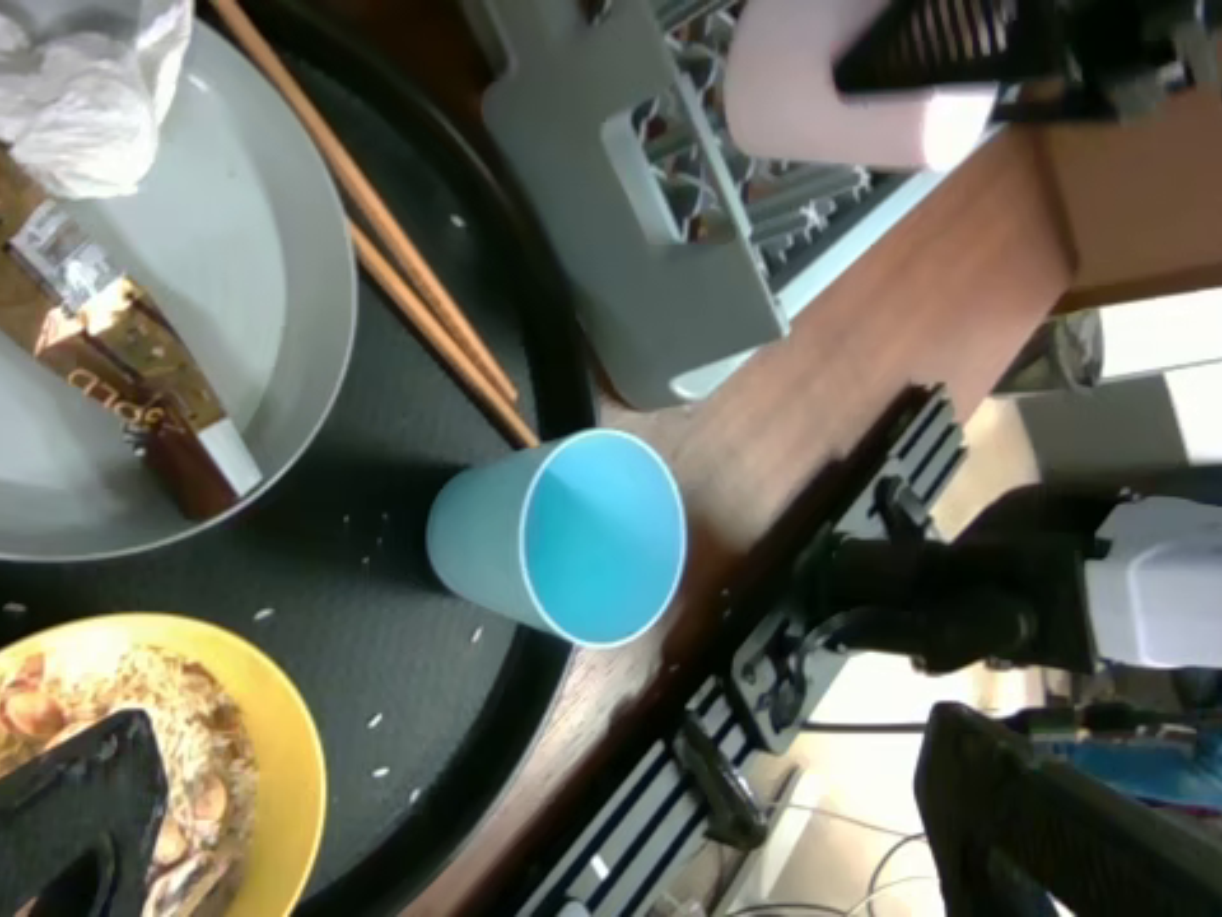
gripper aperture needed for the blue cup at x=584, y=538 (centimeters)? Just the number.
10.0

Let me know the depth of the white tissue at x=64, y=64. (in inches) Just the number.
9.7

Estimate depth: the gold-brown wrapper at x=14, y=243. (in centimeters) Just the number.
24.6

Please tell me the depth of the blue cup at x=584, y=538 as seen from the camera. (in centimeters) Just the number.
34.0

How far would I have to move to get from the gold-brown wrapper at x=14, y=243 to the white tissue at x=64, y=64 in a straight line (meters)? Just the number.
0.056

